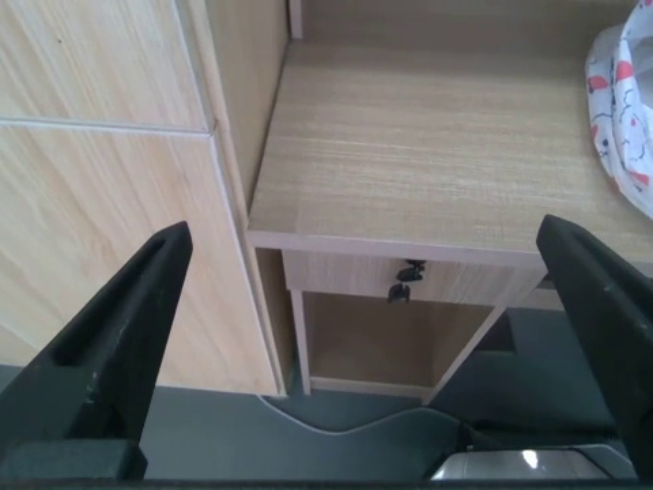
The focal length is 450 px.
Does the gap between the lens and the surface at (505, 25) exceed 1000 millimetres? No.
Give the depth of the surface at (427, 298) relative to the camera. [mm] Approx. 549 millimetres.
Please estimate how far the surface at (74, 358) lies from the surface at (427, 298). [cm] Approx. 49.8 centimetres.
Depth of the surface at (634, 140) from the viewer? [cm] Approx. 47.1 centimetres.
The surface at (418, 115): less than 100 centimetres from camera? Yes.
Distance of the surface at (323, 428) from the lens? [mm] Approx. 1015 millimetres.
